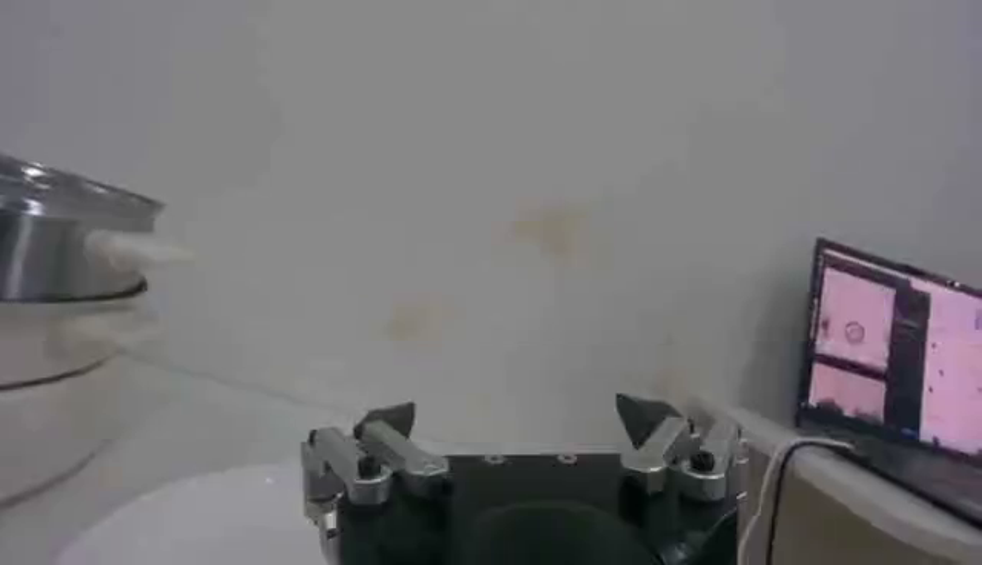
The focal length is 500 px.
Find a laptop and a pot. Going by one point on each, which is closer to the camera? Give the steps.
Laptop: pixel (892, 367), depth ≈ 65.3 cm
Pot: pixel (80, 247), depth ≈ 33.6 cm
Depths: 33.6 < 65.3
Closer to the camera: pot
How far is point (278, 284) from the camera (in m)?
0.661
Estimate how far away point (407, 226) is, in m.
0.667
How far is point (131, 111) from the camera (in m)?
0.637
